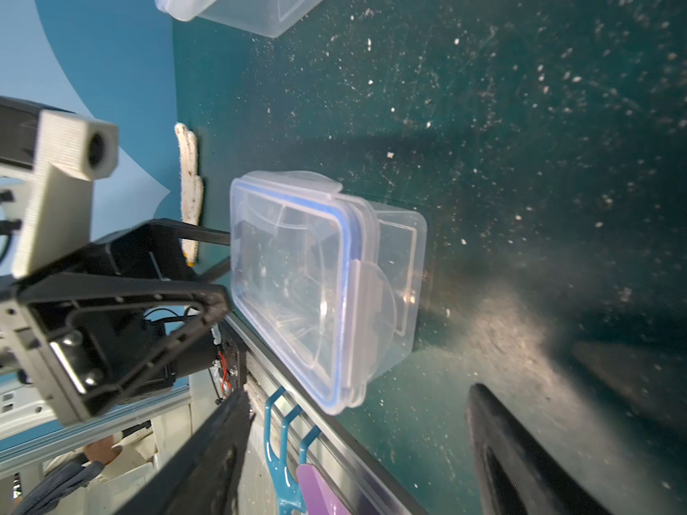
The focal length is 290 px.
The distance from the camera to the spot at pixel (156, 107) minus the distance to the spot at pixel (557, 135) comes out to 49.1cm.
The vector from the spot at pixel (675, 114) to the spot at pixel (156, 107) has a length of 74.2cm.
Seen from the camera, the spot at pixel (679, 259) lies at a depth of 7.8cm.
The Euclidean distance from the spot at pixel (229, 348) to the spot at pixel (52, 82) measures 55.3cm.
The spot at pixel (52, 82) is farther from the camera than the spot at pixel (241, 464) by 41.5cm.
